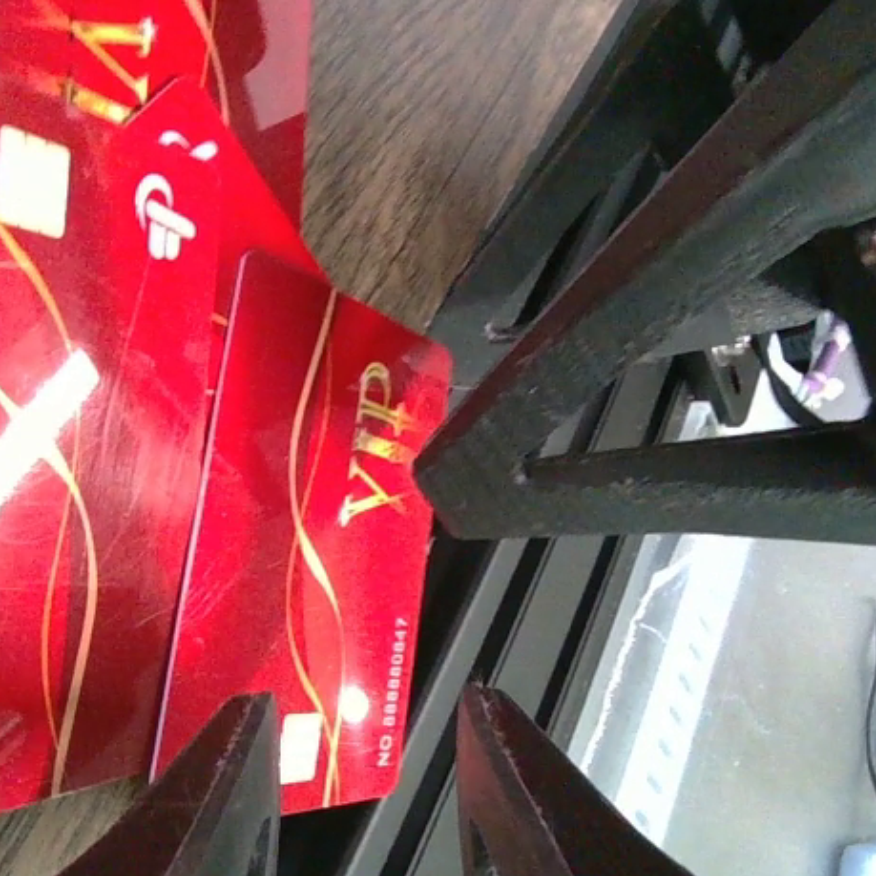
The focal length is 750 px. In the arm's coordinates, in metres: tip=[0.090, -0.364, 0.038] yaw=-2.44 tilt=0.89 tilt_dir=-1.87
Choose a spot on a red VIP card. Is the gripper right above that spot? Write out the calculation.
Red VIP card: at (304, 586)
Spot straight below the gripper: (243, 694)
Error right in the picture ≈ 0.012 m
Error up in the picture ≈ 0.015 m
Picture right, in the arm's axes = (cos(yaw), sin(yaw)) = (cos(-2.44), sin(-2.44)) = (-0.764, -0.645)
Picture up, in the arm's axes = (-sin(yaw), cos(yaw)) = (0.645, -0.764)
Move = error right × picture right + error up × picture up = 0.012 × (-0.764, -0.645) + 0.015 × (0.645, -0.764) = (0.001, -0.019) m
Target = tip + move = (0.090, -0.364) + (0.001, -0.019) = (0.091, -0.383) m
Length of the move = √(0.001² + (-0.019)²) = 0.019 m
Lined up (within 0.02 m)? 0.019 < 0.02, so yes
